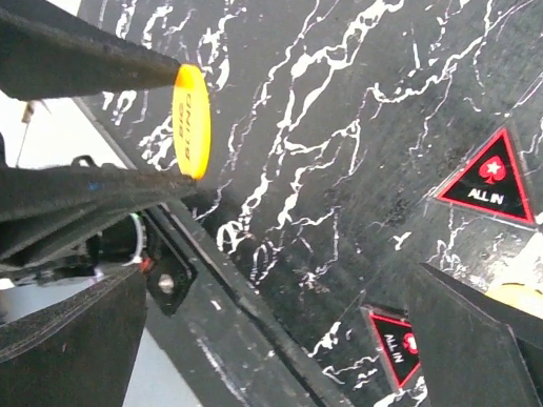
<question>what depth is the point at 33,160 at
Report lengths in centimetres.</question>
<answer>Somewhere near 68.8 cm.</answer>
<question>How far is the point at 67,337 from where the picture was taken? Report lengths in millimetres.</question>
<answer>About 92 mm from the camera.</answer>
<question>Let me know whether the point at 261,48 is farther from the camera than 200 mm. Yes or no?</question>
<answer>yes</answer>
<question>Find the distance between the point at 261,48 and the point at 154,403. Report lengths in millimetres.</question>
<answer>It comes to 405 mm.</answer>
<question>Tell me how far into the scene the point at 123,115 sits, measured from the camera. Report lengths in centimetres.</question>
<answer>53.0 cm, roughly.</answer>
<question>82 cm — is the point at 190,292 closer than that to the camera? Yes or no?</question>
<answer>yes</answer>
